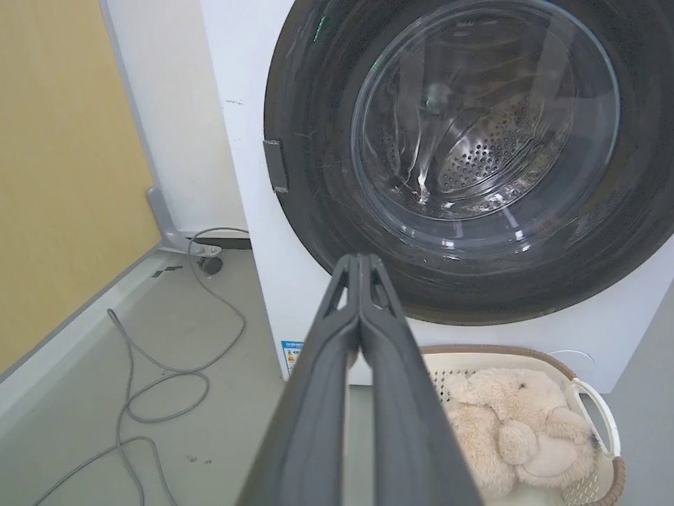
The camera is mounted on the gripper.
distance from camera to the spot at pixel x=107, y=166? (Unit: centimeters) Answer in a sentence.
The z-distance from the camera to the spot at pixel x=107, y=166 is 92.8 cm.
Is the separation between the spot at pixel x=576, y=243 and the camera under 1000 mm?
yes
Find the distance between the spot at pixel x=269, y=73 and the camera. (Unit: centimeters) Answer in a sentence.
The range from the camera to the spot at pixel x=269, y=73 is 36.5 cm.
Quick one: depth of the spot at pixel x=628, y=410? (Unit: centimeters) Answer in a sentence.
Measured from the camera, the spot at pixel x=628, y=410 is 58.0 cm away.
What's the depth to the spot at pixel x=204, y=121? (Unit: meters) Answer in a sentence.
From the lens, the spot at pixel x=204, y=121 is about 0.992 m away.
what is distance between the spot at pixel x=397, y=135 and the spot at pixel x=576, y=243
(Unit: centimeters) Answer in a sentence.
As the crow flies, the spot at pixel x=397, y=135 to the spot at pixel x=576, y=243 is 26.7 cm.
